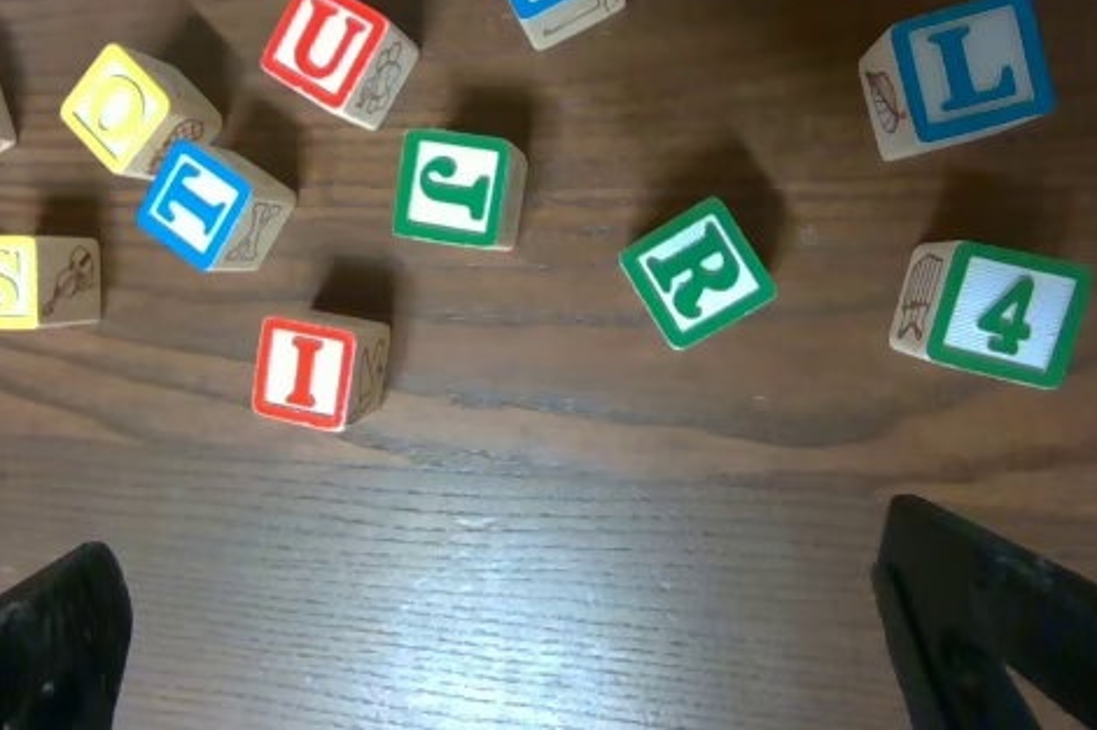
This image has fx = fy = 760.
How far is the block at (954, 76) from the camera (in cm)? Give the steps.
Actual size ≈ 3.1 cm
Edge pixels: (937, 13), (972, 139)
Size in the image = √((972 − 937)² + (139 − 13)²) = 131 px
Distance from the camera = focal length × actual size ÷ size in the image = 760 × 3.1 ÷ 131 = 18.0 cm
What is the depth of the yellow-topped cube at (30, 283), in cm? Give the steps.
Actual size ≈ 2.9 cm
Edge pixels: (30, 236), (30, 327)
Size in the image = 327 − 236 = 91 px
Distance from the camera = focal length × actual size ÷ size in the image = 760 × 2.9 ÷ 91 = 24.2 cm
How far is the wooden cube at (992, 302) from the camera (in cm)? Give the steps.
Actual size ≈ 3.0 cm
Edge pixels: (975, 372), (1005, 250)
Size in the image = √((1005 − 975)² + (372 − 250)²) = 126 px
Distance from the camera = focal length × actual size ÷ size in the image = 760 × 3.0 ÷ 126 = 18.1 cm
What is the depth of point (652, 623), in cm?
23.0
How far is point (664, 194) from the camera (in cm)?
22.4
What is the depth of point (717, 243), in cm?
19.2
